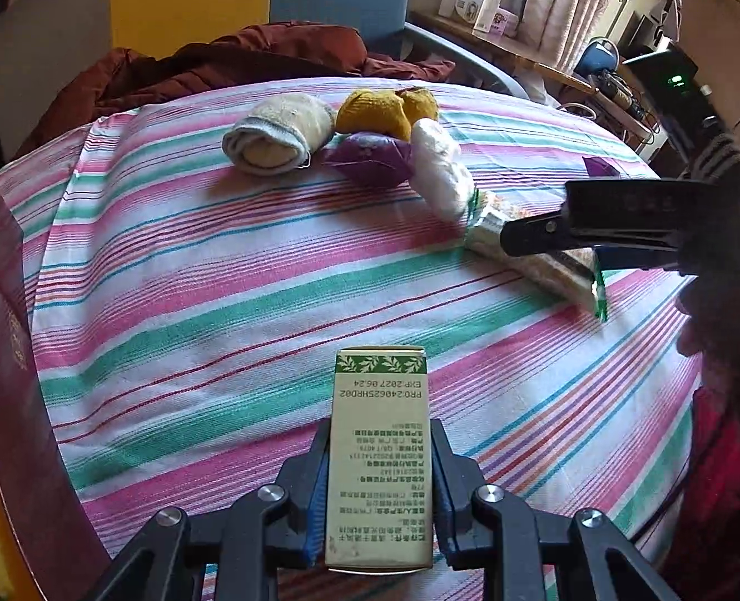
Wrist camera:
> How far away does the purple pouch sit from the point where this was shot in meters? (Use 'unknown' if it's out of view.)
0.191 meters or so.
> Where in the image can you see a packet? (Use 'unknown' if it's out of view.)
[549, 267]
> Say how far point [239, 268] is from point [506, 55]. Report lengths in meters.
The distance is about 0.941 meters.
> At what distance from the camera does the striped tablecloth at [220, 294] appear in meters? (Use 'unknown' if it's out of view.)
Roughly 0.151 meters.
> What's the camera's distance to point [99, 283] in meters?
0.144 meters, roughly.
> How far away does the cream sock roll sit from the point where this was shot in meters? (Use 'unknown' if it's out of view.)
Close to 0.178 meters.
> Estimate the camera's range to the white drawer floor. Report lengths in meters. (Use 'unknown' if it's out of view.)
unknown
